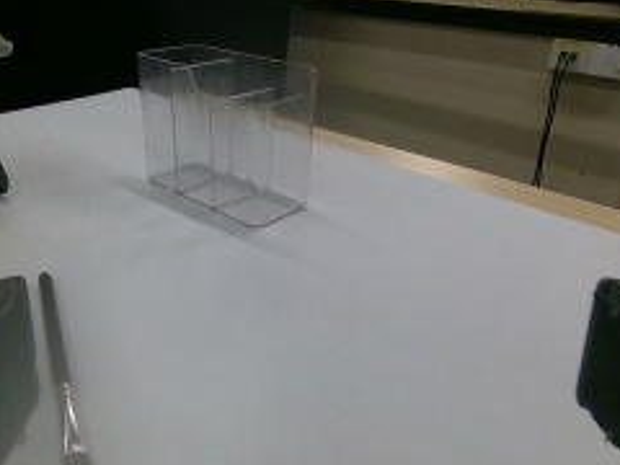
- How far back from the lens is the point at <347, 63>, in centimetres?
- 174.4 centimetres
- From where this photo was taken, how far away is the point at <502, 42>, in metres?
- 1.484 metres
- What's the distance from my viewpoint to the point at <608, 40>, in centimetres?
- 131.3 centimetres
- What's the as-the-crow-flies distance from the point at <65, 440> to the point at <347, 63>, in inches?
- 65.3 inches
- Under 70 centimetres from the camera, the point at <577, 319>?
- yes
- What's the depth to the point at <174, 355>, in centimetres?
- 26.1 centimetres
